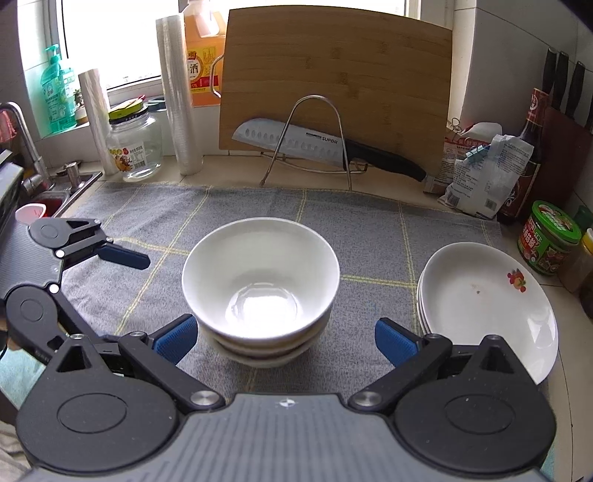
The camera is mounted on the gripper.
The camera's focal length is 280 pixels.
**From the board at pixel (335, 79), how far is the tabletop cloth at pixel (370, 230)?**
23 cm

**Which one is closer up, the board or the top bowl?**
The top bowl

**What distance separates the tabletop cloth from the camera?**
36 cm

**What does the top bowl measure across?**
11 cm

